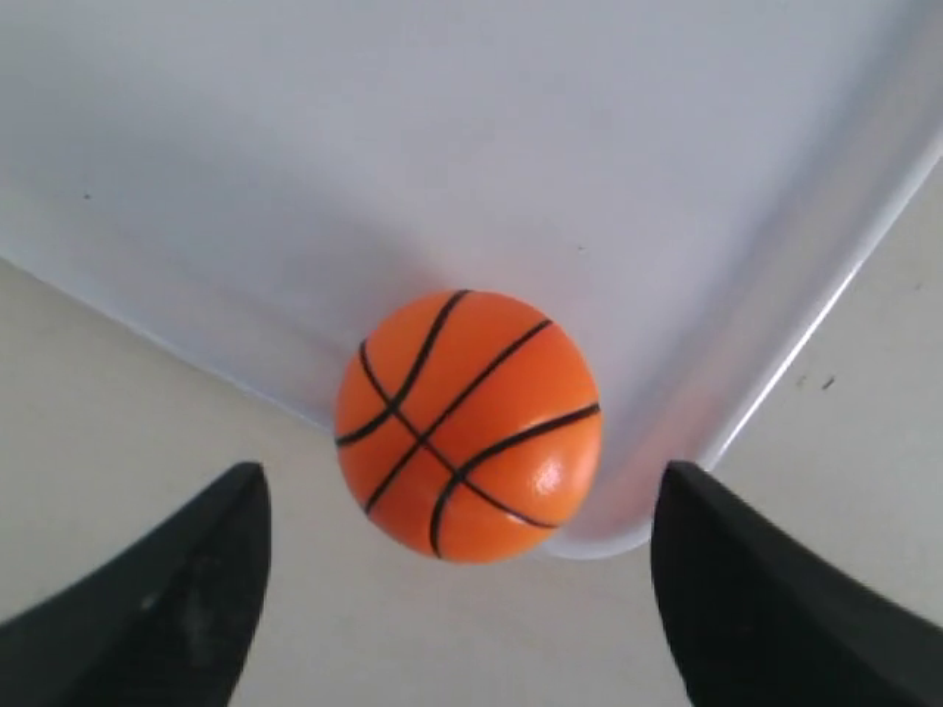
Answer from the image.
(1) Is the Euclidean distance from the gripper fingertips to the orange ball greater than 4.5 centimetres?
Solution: no
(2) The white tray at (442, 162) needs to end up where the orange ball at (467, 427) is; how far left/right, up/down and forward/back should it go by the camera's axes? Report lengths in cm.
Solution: right 0.6 / down 6.1 / back 4.6
